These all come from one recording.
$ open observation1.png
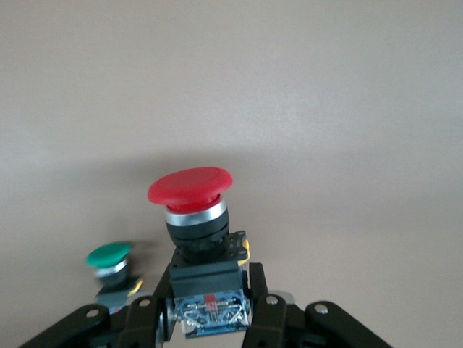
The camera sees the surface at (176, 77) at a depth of 26.5 centimeters.
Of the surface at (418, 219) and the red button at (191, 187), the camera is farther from the surface at (418, 219).
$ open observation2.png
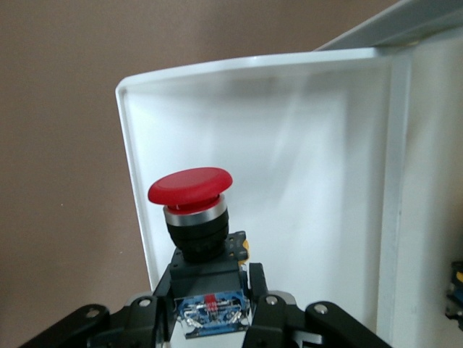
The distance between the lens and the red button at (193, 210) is 13.0 centimeters.
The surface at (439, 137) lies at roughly 16.1 centimeters from the camera.
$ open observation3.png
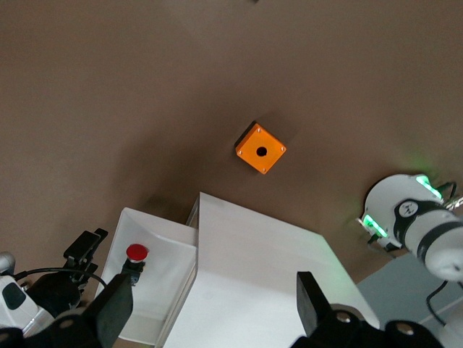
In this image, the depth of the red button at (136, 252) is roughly 52.7 centimeters.
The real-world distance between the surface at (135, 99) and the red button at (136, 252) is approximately 30.8 centimeters.
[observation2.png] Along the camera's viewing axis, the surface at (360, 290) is 23.7 centimeters out.
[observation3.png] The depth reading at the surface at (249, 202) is 70.9 centimeters.
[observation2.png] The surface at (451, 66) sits 14.8 centimeters from the camera.
